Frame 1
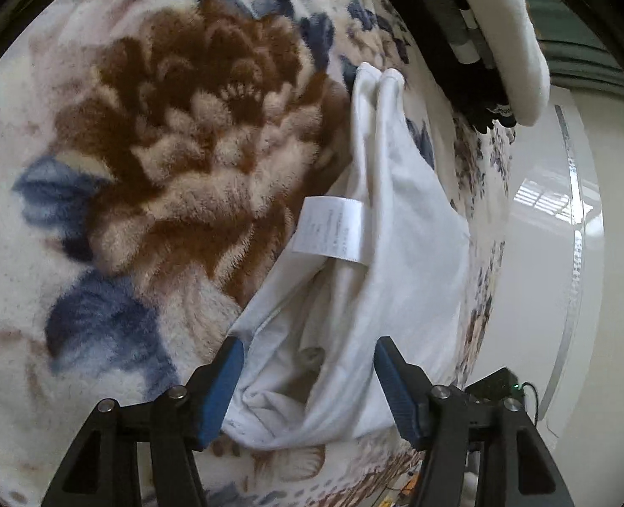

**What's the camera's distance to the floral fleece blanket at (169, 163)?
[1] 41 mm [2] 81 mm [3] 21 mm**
2

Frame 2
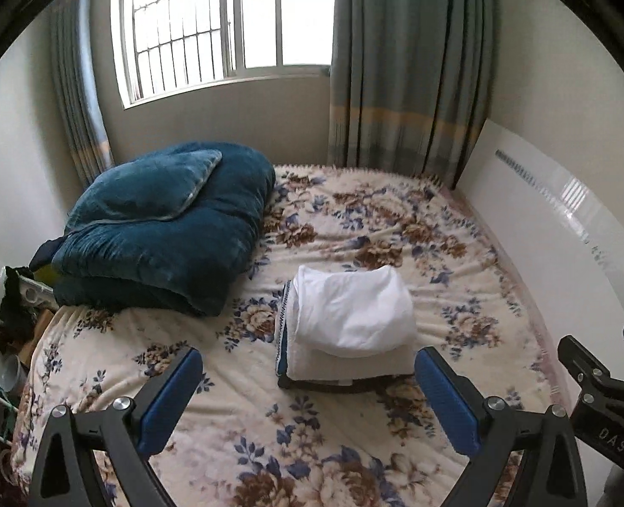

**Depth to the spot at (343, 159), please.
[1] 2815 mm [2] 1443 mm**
2

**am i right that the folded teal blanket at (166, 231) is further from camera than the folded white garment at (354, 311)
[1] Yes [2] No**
1

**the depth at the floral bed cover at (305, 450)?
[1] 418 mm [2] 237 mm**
1

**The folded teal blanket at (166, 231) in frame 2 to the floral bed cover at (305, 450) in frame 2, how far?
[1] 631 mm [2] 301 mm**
1

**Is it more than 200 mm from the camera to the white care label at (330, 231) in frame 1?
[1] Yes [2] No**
2

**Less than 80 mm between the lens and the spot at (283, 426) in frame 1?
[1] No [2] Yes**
1

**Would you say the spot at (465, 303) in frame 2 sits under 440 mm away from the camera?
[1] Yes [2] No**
2

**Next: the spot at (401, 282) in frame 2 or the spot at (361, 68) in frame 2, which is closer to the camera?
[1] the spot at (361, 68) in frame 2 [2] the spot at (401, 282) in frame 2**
2

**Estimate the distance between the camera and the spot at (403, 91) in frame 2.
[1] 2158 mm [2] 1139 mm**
2

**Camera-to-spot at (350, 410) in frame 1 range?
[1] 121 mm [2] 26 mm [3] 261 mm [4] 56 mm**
1

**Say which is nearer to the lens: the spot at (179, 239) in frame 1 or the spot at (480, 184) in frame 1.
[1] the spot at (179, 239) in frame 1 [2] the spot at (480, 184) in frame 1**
1

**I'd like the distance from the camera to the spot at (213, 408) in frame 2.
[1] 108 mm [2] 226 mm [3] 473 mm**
3

